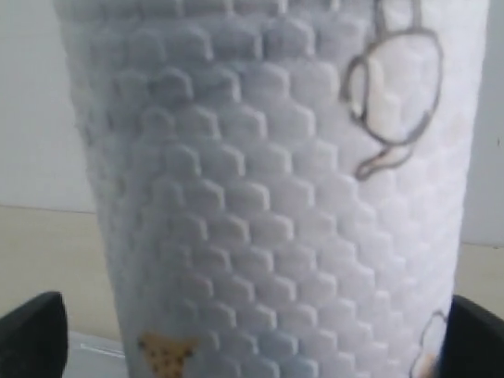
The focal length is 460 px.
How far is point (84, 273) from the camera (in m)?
0.45
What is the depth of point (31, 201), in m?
0.58
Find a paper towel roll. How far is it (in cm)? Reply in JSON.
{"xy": [278, 144], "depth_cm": 6.7}
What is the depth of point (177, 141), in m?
0.07
